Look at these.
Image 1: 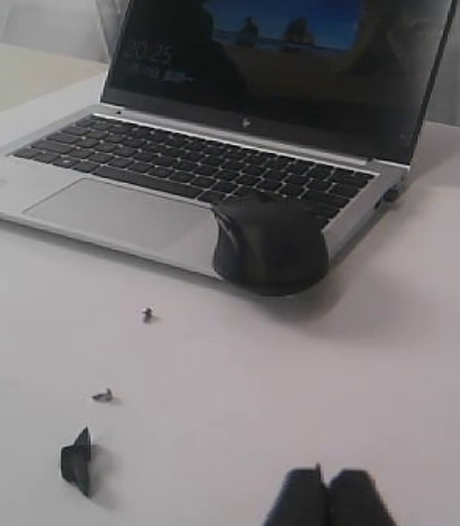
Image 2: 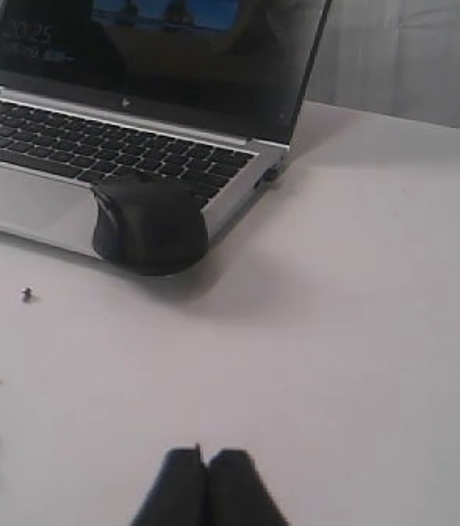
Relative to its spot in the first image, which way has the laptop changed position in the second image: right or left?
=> Left
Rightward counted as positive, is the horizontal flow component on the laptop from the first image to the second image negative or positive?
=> Negative
